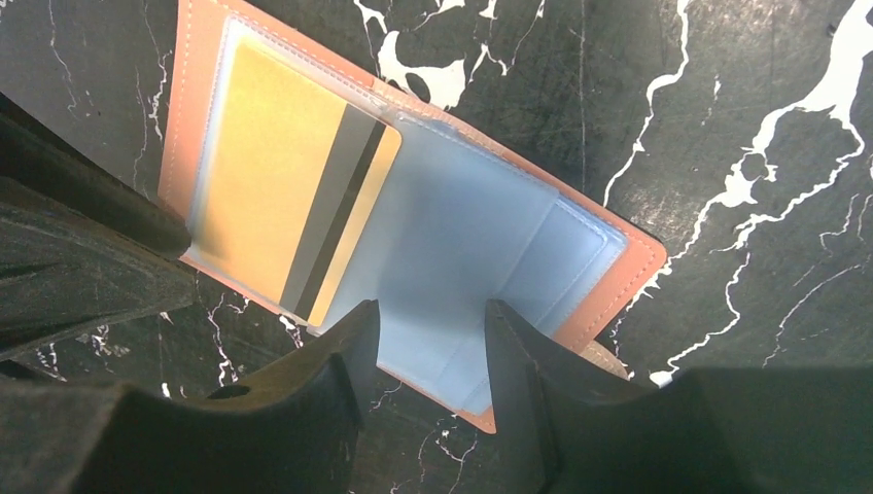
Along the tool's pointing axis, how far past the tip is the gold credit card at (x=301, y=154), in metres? About 0.037 metres, forward only.
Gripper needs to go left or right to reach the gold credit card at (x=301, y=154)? Confirmed: left.
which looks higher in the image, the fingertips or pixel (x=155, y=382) In the image, the fingertips appear higher than pixel (x=155, y=382).
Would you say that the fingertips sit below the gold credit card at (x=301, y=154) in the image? Yes.
